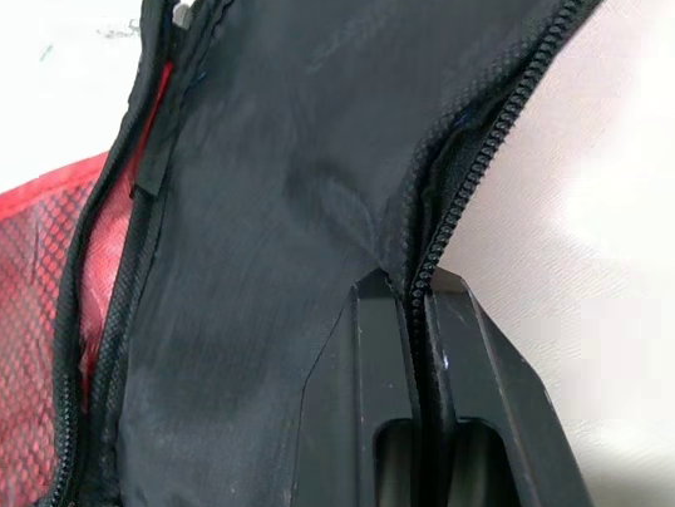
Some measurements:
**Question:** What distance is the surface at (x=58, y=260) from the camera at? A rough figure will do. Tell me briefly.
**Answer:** 16 cm, roughly.

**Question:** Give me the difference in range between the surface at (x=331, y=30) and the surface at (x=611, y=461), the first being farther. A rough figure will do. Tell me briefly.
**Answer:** Around 4 cm deeper.

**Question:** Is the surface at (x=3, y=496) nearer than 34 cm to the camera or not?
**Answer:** Yes.

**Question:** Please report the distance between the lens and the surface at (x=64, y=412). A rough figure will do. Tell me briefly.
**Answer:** Close to 14 cm.

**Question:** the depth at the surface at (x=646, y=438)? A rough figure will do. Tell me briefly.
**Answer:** 10 cm from the camera.

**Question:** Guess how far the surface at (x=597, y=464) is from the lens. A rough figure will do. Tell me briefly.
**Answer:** The camera is 10 cm from the surface at (x=597, y=464).

